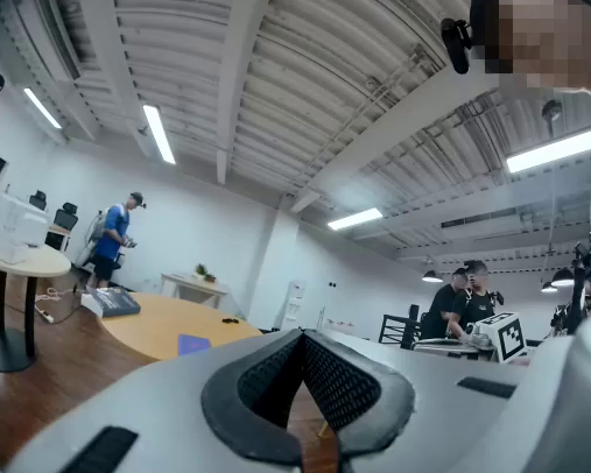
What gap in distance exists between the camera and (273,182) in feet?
11.884

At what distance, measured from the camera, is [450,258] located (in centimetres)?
447.0

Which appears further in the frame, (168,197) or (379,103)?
(168,197)

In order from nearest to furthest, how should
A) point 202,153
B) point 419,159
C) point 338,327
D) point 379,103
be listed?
point 379,103 → point 419,159 → point 202,153 → point 338,327

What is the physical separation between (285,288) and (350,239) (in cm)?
222.4

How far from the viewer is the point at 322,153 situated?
95.17 inches

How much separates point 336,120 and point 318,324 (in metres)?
4.059

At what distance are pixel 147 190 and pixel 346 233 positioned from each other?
15.614 feet

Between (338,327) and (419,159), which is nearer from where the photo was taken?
(419,159)

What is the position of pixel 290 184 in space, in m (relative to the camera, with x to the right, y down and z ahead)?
(-0.098, -1.062, 3.526)

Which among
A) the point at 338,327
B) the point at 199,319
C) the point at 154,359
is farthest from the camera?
the point at 338,327

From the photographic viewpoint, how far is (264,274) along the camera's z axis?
344.1 centimetres

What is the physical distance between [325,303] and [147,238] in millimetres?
4155

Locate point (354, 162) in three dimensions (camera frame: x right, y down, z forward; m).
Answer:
(0.716, -0.909, 1.995)

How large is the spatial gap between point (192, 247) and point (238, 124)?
7.844ft

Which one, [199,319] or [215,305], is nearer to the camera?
[199,319]

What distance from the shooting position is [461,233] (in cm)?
244.6

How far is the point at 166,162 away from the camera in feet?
10.363

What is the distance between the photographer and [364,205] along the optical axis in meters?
3.489

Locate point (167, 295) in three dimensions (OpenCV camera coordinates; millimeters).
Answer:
(-2442, 1092, 2833)

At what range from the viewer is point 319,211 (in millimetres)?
4334

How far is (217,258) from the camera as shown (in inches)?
132.29

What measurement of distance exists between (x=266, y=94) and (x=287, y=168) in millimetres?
1374
